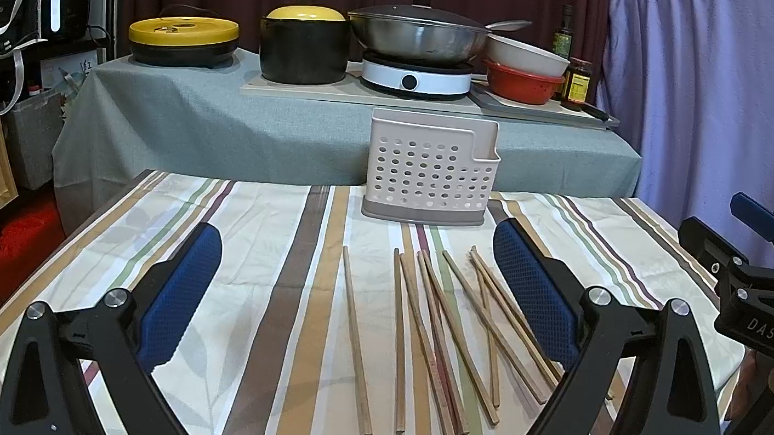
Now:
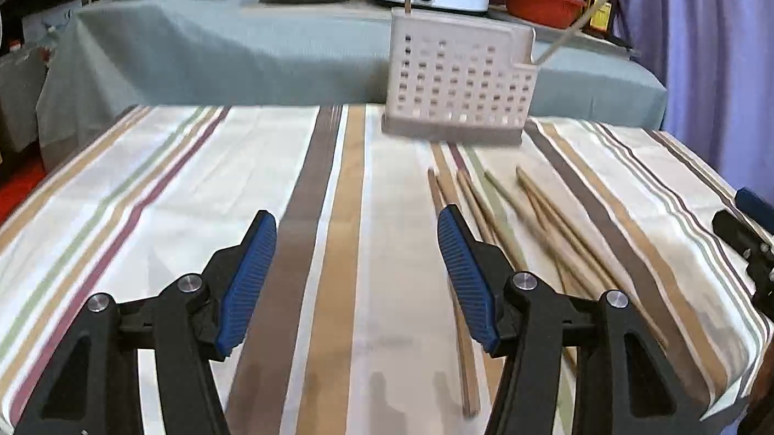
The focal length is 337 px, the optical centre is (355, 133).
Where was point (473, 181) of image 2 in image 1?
[431, 259]
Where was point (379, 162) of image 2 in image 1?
[356, 241]
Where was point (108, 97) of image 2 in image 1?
[122, 153]
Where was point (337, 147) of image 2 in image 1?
[323, 226]
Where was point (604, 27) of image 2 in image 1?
[582, 100]
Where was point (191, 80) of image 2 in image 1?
[199, 148]
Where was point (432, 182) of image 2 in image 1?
[396, 260]
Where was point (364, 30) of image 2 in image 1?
[354, 115]
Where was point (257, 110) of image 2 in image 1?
[257, 187]
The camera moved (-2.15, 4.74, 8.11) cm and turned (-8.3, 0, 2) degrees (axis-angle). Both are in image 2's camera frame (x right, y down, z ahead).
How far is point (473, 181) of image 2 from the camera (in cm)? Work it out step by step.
Same point in image 1: (431, 259)
Lens distortion: too large to triangulate
Estimated depth: about 32.7 cm
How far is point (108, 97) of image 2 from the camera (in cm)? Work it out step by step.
Same point in image 1: (122, 153)
Lens distortion: too large to triangulate
Estimated depth: about 54.3 cm
